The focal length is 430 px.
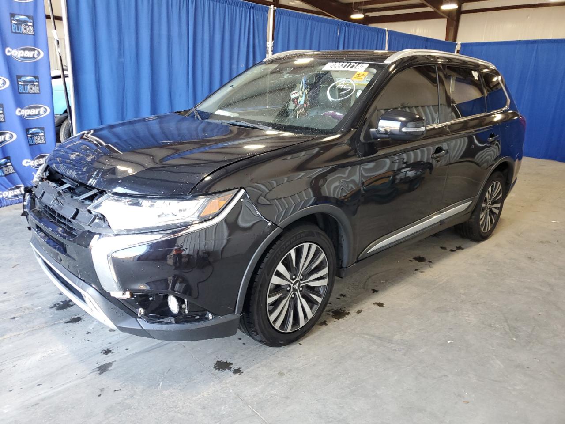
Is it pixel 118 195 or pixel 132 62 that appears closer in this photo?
pixel 118 195

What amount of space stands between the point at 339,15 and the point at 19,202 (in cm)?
1554

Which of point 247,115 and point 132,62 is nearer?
point 247,115

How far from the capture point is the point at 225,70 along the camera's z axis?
6.34 m

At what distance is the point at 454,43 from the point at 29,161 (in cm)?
1055

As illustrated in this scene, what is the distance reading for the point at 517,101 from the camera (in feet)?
34.4

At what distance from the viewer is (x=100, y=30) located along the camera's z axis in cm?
492

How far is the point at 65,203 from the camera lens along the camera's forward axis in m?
2.09

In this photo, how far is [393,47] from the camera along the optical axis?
31.0 ft

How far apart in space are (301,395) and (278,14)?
20.1 feet

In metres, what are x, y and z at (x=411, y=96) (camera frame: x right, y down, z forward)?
(0.87, -0.77, 2.92)

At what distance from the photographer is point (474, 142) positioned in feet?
11.4

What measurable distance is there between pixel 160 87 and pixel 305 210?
420cm

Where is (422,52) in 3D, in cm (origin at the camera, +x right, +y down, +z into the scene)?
(98, -112, 305)

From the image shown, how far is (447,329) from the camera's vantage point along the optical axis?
275cm

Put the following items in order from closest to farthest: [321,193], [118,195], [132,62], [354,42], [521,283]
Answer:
1. [118,195]
2. [321,193]
3. [521,283]
4. [132,62]
5. [354,42]

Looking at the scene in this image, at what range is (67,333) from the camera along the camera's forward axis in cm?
251

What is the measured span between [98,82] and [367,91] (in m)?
3.67

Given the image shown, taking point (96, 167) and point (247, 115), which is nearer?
point (96, 167)

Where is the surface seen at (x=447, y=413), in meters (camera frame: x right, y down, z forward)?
(0.78, 0.95, 2.06)

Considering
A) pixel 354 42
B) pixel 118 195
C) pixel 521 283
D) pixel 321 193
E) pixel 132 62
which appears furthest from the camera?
pixel 354 42

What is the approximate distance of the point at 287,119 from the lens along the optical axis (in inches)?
106

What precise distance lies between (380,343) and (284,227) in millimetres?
1005
